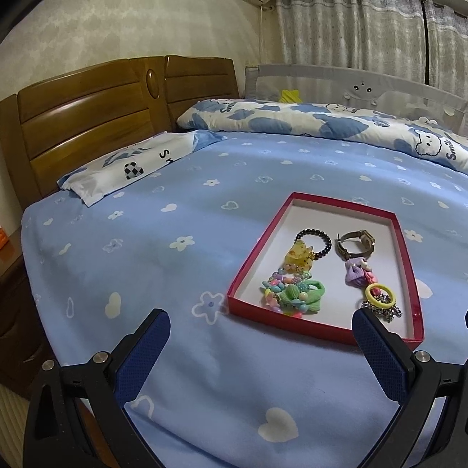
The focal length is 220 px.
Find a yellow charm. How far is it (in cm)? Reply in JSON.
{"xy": [300, 257], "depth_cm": 28.2}
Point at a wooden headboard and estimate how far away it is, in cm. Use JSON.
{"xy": [134, 109], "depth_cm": 86.1}
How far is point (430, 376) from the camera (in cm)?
4.9
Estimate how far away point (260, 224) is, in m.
0.394
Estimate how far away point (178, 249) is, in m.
0.333
